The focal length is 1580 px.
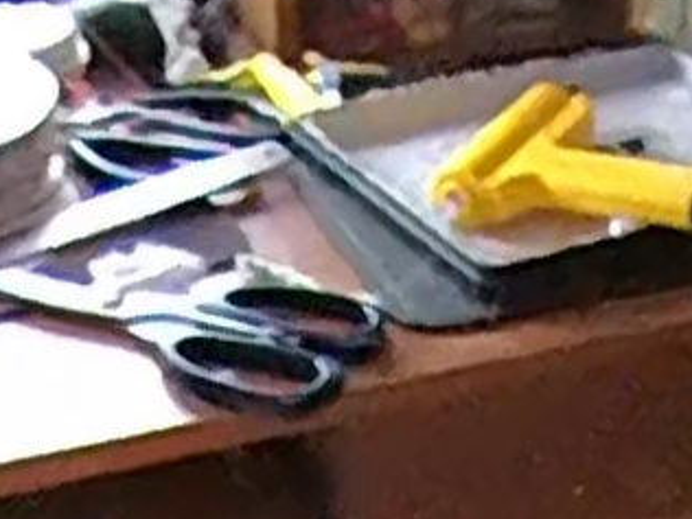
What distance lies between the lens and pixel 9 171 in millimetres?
720

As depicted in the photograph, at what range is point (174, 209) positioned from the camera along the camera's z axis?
74.2cm

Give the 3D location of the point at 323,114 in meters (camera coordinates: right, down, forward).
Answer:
(-0.011, -0.073, 0.813)

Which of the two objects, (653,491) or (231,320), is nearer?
(231,320)

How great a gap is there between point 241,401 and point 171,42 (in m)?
0.33

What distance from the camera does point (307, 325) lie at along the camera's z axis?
633mm

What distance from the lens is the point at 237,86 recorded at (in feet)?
2.77

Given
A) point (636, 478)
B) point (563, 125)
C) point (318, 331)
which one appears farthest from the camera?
point (636, 478)

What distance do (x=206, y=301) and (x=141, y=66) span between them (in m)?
0.25

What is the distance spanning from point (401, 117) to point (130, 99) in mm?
139

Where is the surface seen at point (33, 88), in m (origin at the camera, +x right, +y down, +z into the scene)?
(-0.142, -0.077, 0.746)

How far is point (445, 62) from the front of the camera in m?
0.93

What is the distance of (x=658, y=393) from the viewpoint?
763 millimetres

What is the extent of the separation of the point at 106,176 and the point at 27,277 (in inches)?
4.27

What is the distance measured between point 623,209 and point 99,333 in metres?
0.23

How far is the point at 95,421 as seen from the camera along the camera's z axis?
61.0cm

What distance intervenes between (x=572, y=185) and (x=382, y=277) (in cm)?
9.5

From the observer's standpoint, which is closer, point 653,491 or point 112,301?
point 112,301

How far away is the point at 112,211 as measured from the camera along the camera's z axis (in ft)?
2.44

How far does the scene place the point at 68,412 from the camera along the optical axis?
615 millimetres

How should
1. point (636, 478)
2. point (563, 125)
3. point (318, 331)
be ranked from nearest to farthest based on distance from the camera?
1. point (318, 331)
2. point (563, 125)
3. point (636, 478)

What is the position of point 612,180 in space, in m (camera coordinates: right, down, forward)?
(0.117, -0.035, 0.689)
